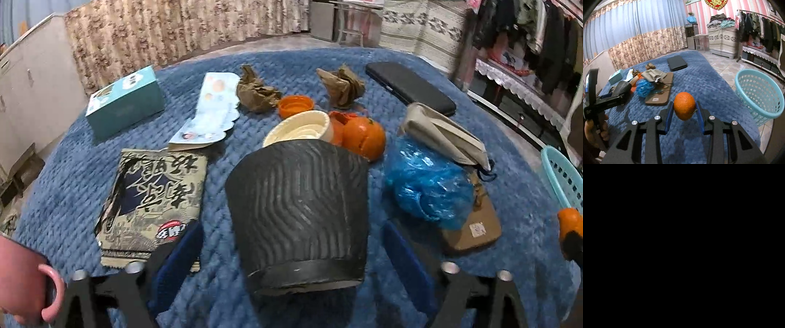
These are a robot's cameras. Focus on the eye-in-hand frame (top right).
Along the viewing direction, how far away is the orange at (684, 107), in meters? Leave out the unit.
0.105
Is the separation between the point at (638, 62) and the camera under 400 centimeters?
Yep
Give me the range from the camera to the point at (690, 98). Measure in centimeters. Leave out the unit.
11.5
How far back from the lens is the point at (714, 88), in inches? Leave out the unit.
8.1
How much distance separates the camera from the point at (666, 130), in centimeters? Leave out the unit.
6.2
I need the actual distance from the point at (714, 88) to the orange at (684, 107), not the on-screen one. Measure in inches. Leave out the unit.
5.2
